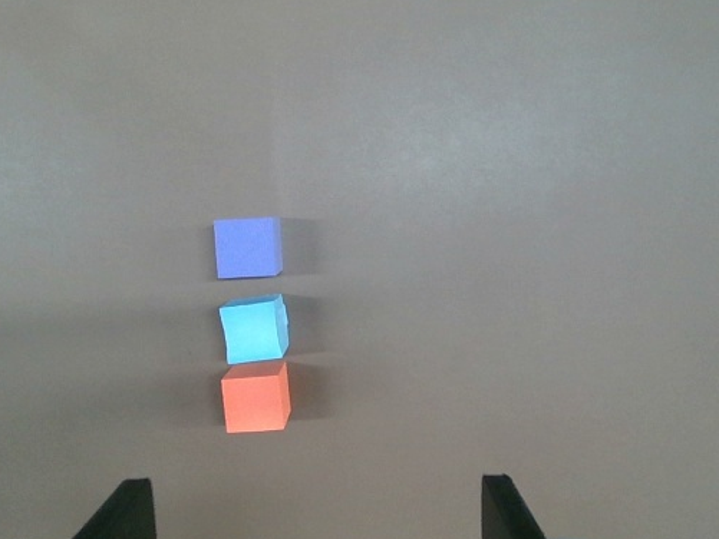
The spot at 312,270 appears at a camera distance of 64 cm.
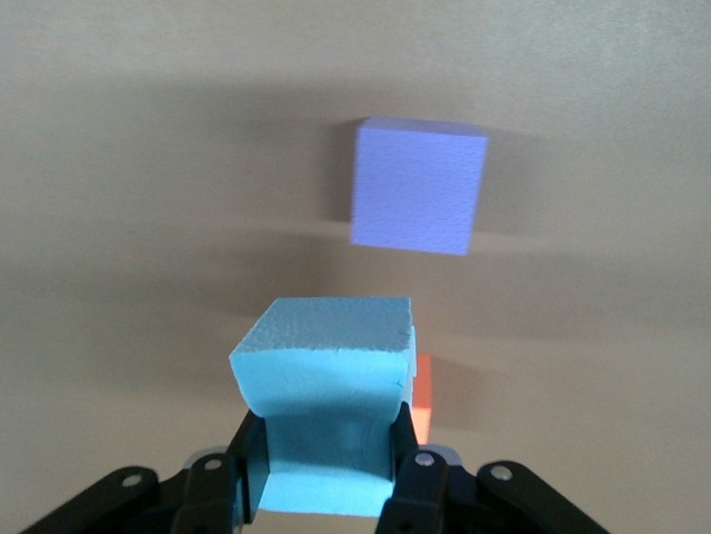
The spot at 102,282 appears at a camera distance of 34 cm.
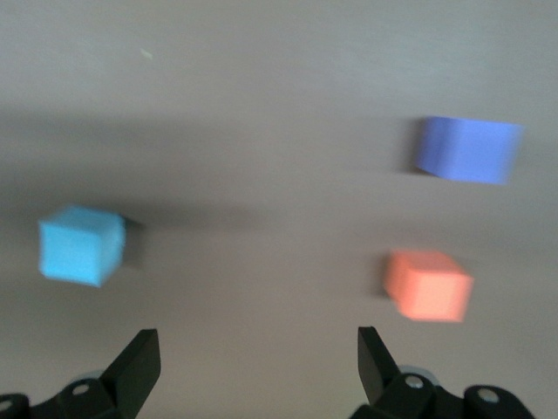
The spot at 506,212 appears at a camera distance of 42 cm.
